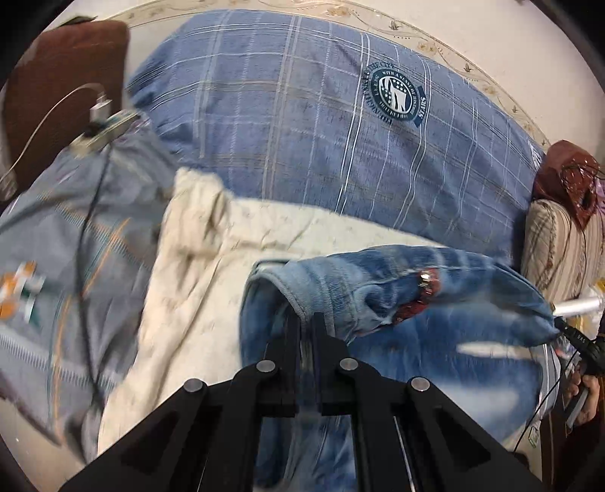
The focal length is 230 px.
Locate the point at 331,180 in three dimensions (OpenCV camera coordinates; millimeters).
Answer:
(58, -154, 431)

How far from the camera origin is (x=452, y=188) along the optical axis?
44.0 cm

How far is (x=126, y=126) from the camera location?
12.61 inches

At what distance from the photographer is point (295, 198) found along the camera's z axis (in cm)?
44.5

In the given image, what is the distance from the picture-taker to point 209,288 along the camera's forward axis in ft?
0.999

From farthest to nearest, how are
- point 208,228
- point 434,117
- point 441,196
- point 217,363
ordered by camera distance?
1. point 441,196
2. point 434,117
3. point 208,228
4. point 217,363

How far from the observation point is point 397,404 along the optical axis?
0.193 ft

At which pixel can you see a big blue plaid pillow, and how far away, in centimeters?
[321,124], 38.1 centimeters

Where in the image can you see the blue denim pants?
(435, 333)

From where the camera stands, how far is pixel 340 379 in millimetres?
72

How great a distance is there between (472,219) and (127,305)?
2.355 feet

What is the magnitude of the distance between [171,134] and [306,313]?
43.7 cm

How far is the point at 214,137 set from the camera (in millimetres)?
372

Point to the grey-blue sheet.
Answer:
(56, 226)

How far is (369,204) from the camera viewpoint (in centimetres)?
45.6

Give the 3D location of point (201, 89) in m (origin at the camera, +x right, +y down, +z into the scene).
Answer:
(-0.191, -0.324, 0.322)

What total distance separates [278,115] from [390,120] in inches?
8.64

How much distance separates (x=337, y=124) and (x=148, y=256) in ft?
1.283

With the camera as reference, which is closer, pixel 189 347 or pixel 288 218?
pixel 189 347

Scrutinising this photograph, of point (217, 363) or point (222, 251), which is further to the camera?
point (222, 251)

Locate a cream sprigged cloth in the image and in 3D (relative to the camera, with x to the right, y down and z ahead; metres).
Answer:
(212,272), at (-0.127, 0.018, 0.312)
